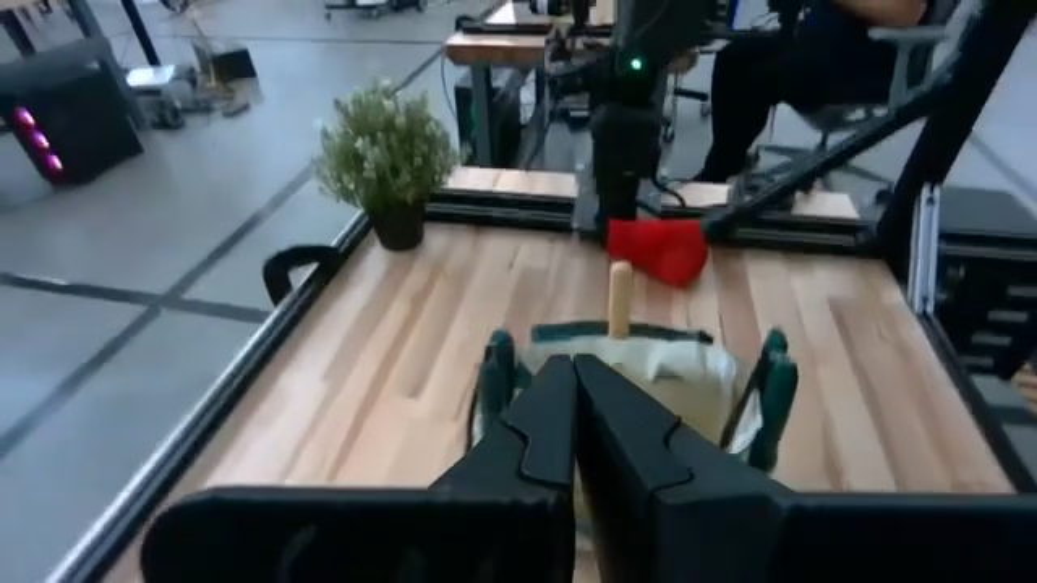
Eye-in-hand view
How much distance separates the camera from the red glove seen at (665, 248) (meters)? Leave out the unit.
0.670
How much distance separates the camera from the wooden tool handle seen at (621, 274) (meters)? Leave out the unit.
0.406
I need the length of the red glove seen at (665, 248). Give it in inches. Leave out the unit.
4.9
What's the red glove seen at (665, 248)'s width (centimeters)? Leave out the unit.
7.5
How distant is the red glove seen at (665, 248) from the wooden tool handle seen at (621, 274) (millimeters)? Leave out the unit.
287
